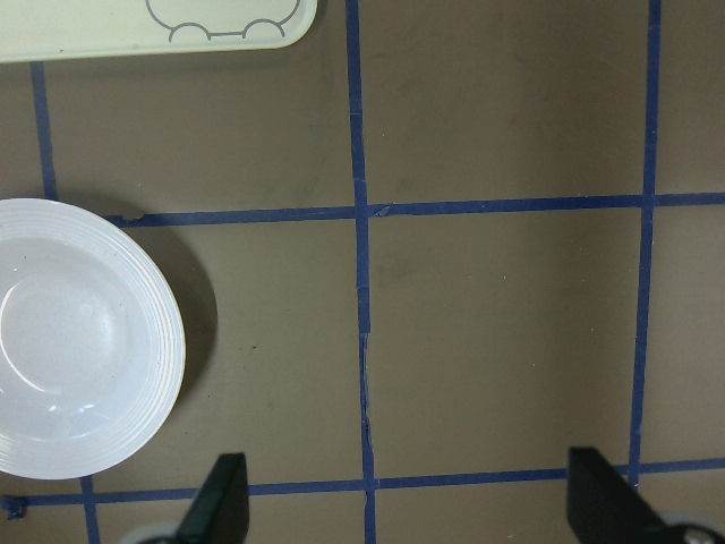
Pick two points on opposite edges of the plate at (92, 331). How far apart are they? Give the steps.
Physical size ≈ 20.9 cm
Edge pixels: (92, 213), (92, 473)
Size in pixels = 473 - 213 = 260 px
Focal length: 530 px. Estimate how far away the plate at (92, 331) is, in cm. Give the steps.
Distance from the camera = focal length · physical size / size in pixels = 530 · 20.9 / 260 = 42.6 cm
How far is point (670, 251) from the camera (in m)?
0.44
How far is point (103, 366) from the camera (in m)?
0.43
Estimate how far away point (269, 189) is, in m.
0.42
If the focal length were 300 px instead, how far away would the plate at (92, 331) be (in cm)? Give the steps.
Distance from the camera = focal length · physical size / size in pixels = 300 · 20.9 / 260 = 24.1 cm
